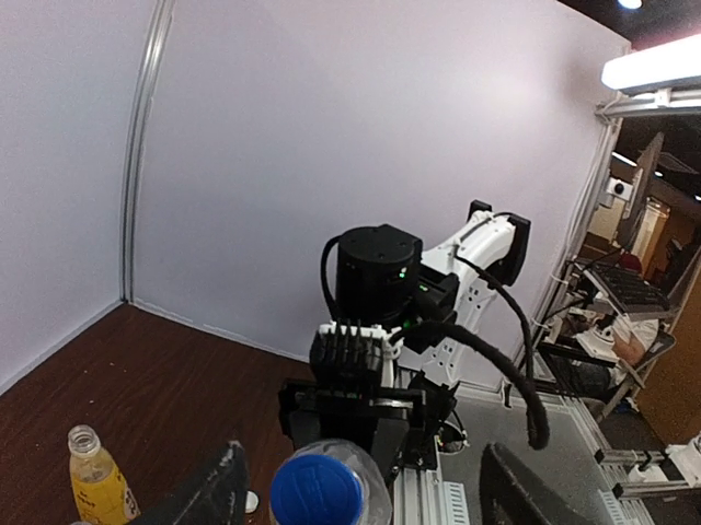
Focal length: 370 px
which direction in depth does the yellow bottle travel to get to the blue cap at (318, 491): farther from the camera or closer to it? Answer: Closer.
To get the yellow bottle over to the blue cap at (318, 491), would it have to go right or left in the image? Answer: Right.
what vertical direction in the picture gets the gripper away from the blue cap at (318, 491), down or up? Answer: Up.
